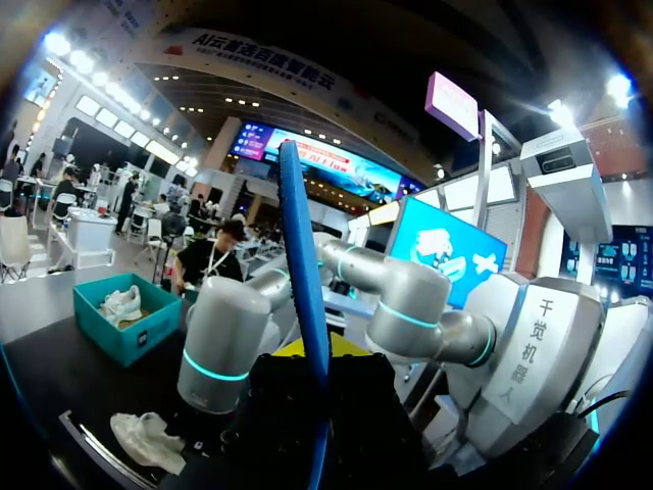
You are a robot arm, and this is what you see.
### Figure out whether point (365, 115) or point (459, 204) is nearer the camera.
point (459, 204)

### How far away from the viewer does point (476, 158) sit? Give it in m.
around 3.59 metres

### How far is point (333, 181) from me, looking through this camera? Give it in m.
around 6.75 metres

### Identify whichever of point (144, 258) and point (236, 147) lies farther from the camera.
point (236, 147)

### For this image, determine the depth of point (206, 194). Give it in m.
around 6.60 metres

